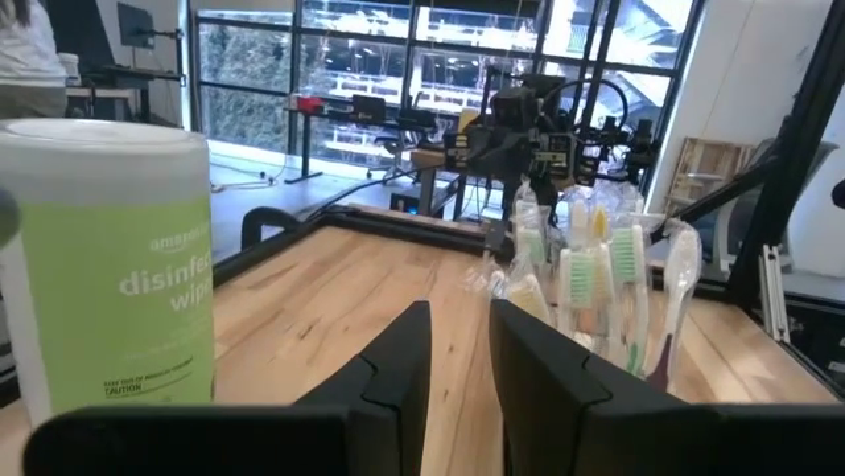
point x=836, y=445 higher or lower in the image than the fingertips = lower
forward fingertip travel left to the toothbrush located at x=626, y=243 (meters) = 0.12
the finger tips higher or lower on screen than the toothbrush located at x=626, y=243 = lower
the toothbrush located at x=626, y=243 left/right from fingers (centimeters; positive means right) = 10
